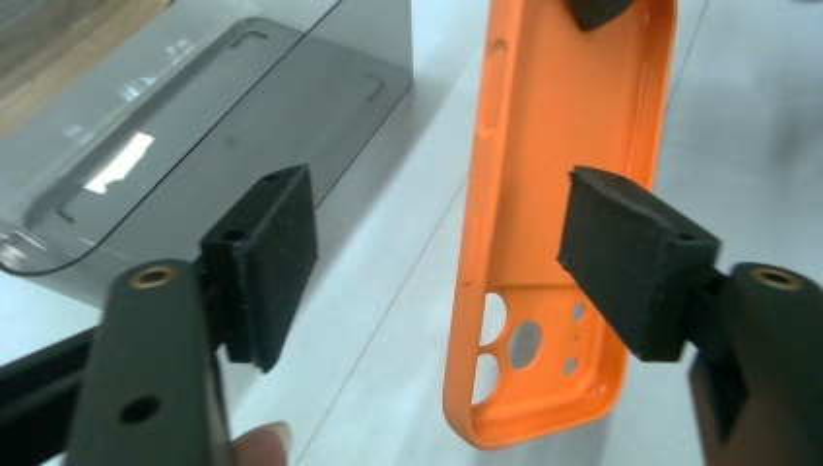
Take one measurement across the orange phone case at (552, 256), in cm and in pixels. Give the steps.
Real span ≈ 13.3 cm
Endpoints: (530, 437), (581, 31)
Span in the image = √((581 - 530)² + (437 - 31)²) = 409 px
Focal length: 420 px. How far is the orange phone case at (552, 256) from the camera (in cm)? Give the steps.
Distance = focal length · real span / span in the image = 420 · 13.3 / 409 = 13.7 cm
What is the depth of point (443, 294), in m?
0.219
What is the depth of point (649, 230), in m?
0.075
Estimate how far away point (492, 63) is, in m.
0.112
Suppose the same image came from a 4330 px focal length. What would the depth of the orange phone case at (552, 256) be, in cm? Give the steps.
Distance = focal length · real span / span in the image = 4330 · 13.3 / 409 = 140.8 cm
